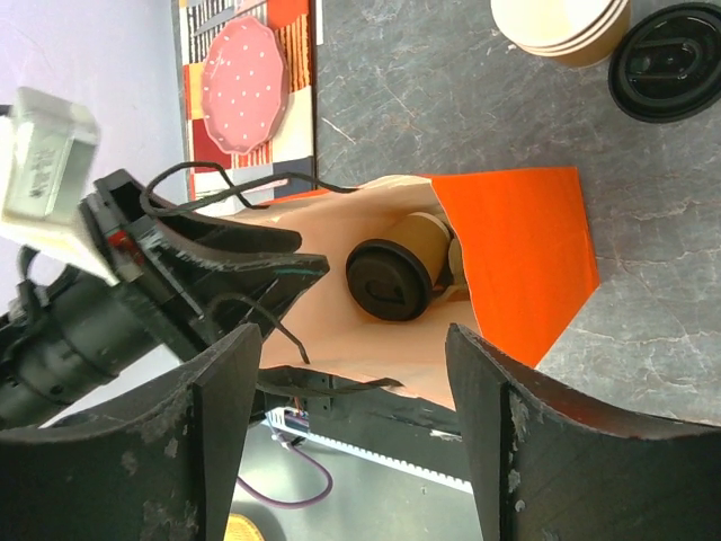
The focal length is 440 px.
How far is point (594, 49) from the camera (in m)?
0.34
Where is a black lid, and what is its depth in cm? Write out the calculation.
Position in the image: (389, 282)
Edges: (350, 256), (426, 306)
Apparent size = √((426 − 350)² + (306 − 256)²) = 91 px
Actual size ≈ 8.5 cm
Depth = focal length × actual size / apparent size = 440 × 8.5 / 91 = 41.1 cm
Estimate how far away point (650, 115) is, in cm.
36.3
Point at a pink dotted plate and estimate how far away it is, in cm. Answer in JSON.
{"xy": [246, 87], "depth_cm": 66.2}
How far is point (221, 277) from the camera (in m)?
0.23
